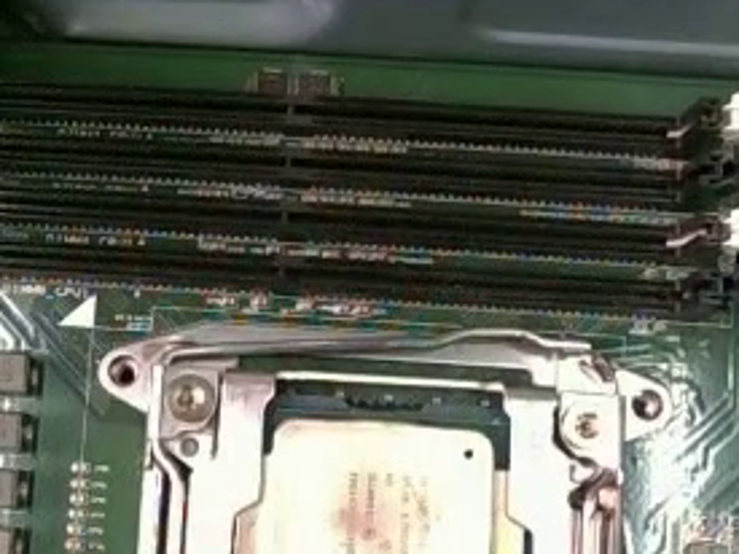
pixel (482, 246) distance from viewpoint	20.0 cm
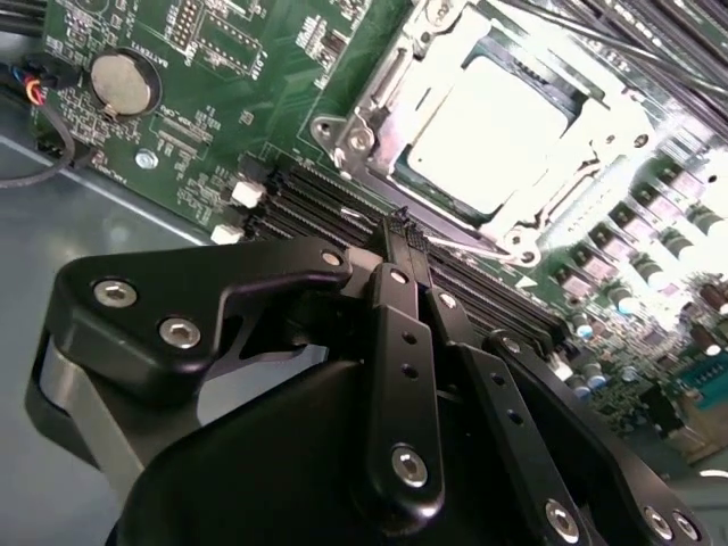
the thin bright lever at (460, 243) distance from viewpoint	17.9 cm
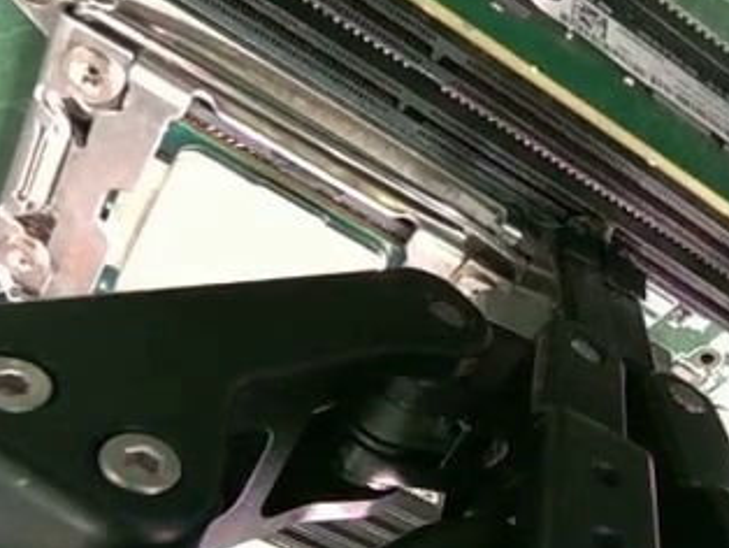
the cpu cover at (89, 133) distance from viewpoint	15.7 cm
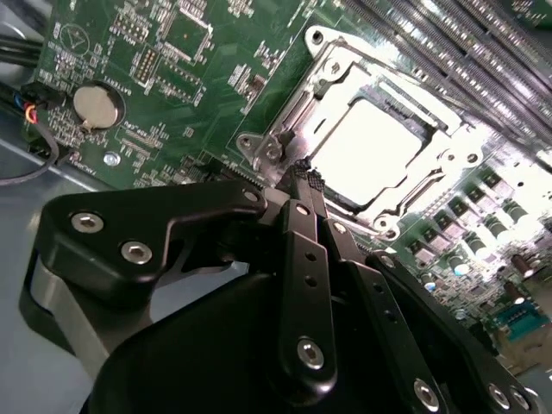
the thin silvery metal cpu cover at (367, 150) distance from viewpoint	15.7 cm
